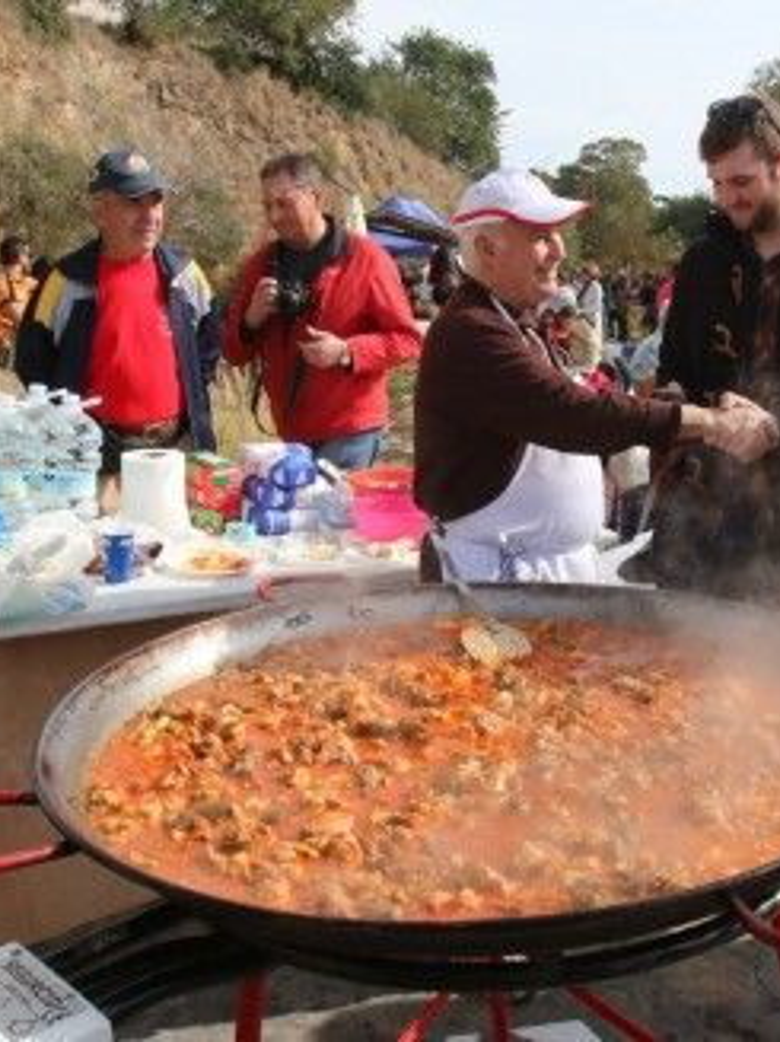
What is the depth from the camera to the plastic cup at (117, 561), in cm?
356.8
